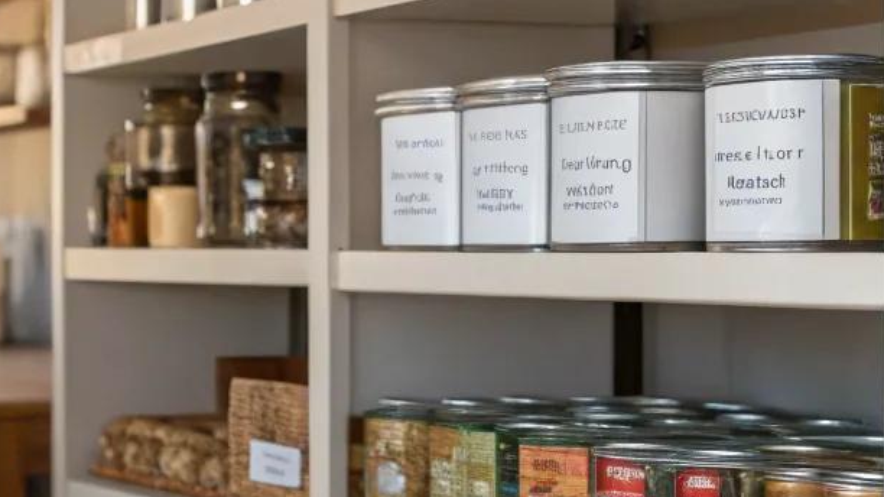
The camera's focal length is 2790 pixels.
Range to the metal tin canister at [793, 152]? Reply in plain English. From the viewpoint of this photo, the metal tin canister at [793, 152] is 194.2 centimeters away.
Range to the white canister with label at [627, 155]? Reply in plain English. From the viewpoint of this photo, the white canister with label at [627, 155] is 208.8 centimeters away.
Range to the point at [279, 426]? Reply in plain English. From the viewpoint of this photo, the point at [279, 426] is 255.0 centimeters away.
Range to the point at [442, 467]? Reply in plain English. From the viewpoint of this photo, the point at [442, 467] is 233.2 centimeters away.
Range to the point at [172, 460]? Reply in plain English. From the viewpoint of this photo, the point at [172, 460] is 278.4 centimeters away.
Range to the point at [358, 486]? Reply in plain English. From the viewpoint of this photo, the point at [358, 486] is 243.5 centimeters away.
